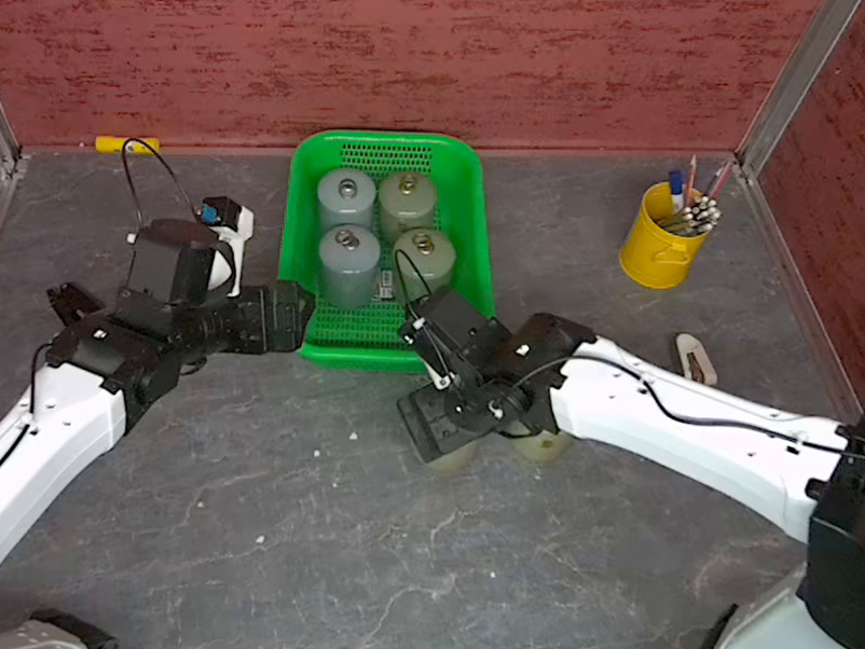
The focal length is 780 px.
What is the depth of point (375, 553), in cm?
85.2
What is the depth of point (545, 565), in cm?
84.8
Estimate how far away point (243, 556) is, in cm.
84.9
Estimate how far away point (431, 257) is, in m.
1.00
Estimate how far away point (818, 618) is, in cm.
48.3
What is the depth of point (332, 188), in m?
1.07
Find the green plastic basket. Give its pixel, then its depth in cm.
(453, 162), 111.1 cm
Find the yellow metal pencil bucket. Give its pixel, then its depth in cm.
(654, 254), 101.8 cm
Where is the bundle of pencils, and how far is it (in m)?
(692, 212), 0.941 m
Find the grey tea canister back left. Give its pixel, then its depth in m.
(345, 196), 1.059 m
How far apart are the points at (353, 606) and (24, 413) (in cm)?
46.3
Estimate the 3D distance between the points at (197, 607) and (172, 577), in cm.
4.3
